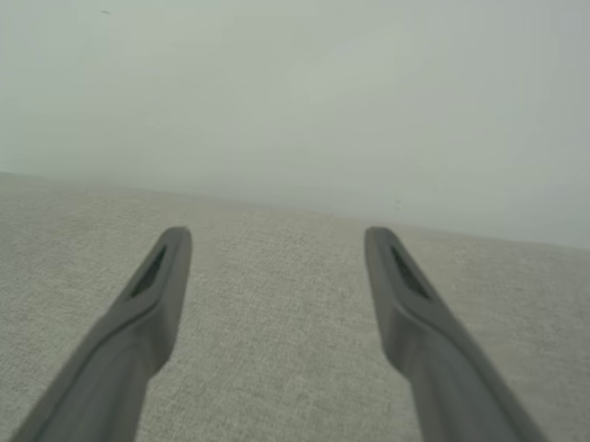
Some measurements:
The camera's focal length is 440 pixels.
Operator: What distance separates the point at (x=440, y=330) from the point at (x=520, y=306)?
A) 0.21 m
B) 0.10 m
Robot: A
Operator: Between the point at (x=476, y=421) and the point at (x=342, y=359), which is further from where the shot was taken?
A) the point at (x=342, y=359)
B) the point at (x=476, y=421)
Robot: A
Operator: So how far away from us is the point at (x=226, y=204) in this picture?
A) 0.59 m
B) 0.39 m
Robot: B
